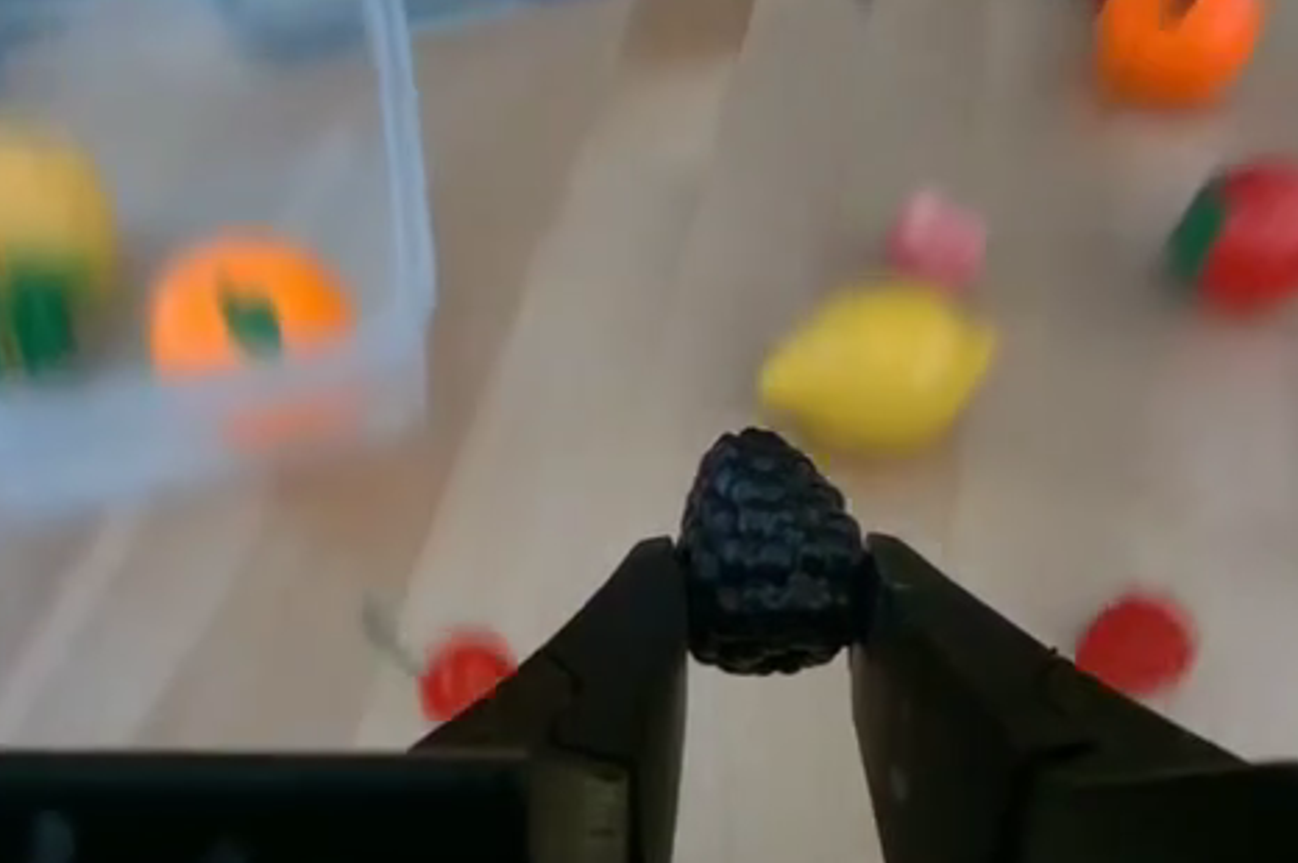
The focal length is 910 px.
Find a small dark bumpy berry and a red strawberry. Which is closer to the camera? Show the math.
Small dark bumpy berry: pixel (770, 533), depth ≈ 9.8 cm
Red strawberry: pixel (1277, 224), depth ≈ 25.3 cm
Comparison: 9.8 < 25.3
Closer: small dark bumpy berry
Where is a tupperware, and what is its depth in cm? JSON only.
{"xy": [243, 140], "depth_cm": 33.0}
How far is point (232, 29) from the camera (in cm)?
36.0
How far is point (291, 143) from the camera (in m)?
0.33
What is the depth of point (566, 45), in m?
0.36
